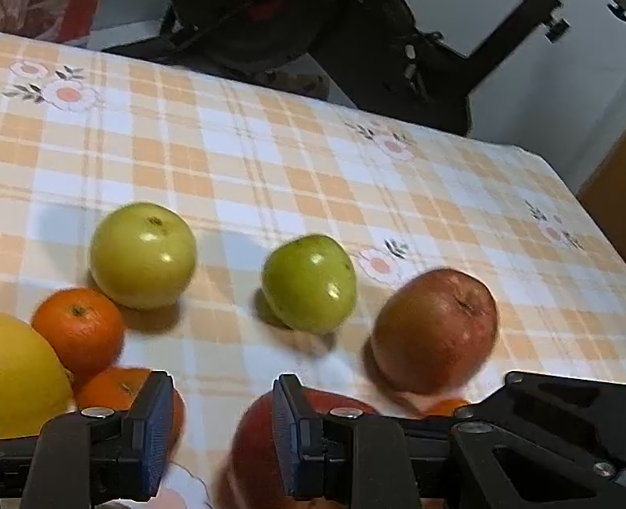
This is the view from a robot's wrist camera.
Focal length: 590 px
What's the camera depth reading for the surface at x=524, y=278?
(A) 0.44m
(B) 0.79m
(A) 0.44m

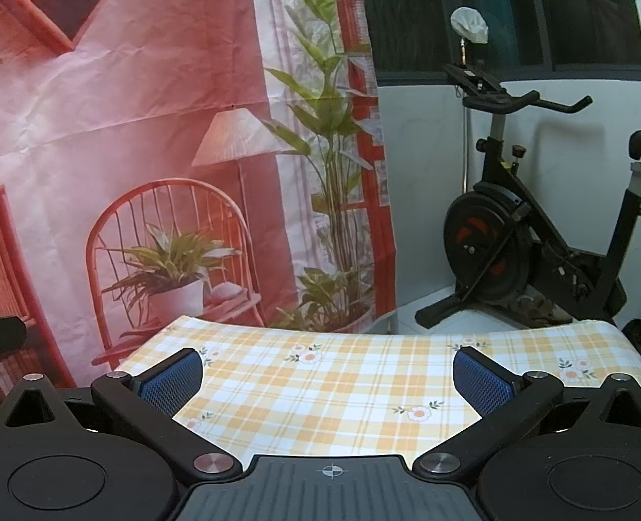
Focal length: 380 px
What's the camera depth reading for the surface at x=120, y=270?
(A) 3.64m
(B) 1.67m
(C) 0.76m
(C) 0.76m

